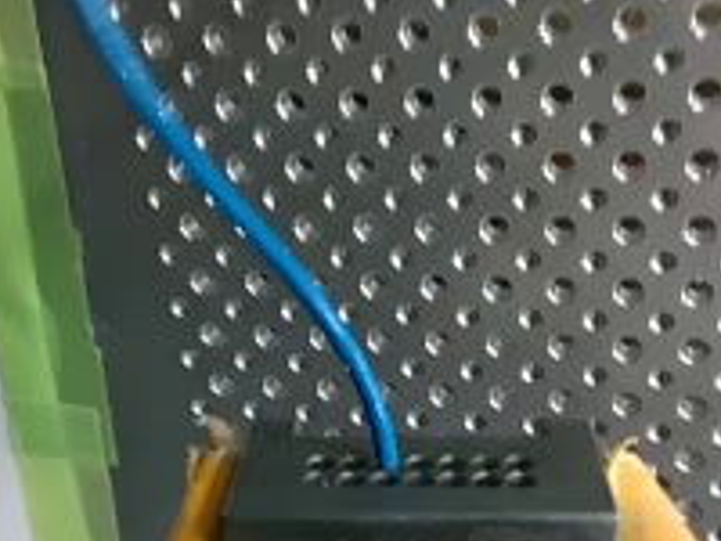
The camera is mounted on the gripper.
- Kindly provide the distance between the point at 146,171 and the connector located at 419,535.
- 26.3 cm
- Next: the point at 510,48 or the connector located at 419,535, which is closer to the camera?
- the connector located at 419,535
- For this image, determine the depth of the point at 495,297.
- 34.2 cm
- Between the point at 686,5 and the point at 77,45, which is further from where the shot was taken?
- the point at 77,45
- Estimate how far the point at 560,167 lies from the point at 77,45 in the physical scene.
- 15.3 cm
